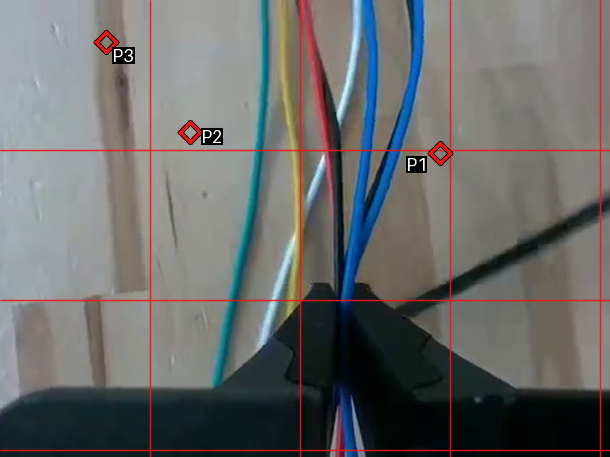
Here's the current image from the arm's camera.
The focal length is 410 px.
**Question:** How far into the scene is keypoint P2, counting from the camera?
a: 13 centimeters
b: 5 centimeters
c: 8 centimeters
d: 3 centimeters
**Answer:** a

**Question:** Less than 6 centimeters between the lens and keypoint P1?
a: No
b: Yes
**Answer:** a

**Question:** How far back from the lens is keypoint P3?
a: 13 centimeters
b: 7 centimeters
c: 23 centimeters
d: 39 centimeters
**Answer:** a

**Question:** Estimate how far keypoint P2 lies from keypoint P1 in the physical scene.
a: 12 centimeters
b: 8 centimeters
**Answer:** b

